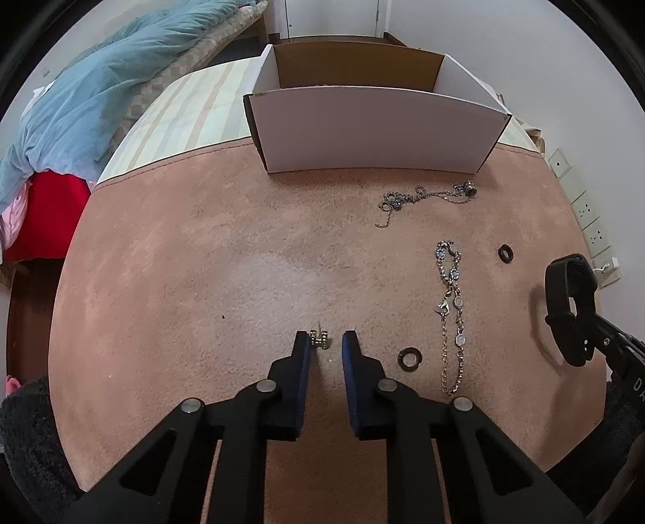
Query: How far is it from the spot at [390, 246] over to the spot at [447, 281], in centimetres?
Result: 4.2
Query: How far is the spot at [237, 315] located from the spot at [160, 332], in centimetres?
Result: 5.7
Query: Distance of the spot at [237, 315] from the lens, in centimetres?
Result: 13.6
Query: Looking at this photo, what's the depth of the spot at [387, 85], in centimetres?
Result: 19.8
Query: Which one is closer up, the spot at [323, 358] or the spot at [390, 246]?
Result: spot at [323, 358]
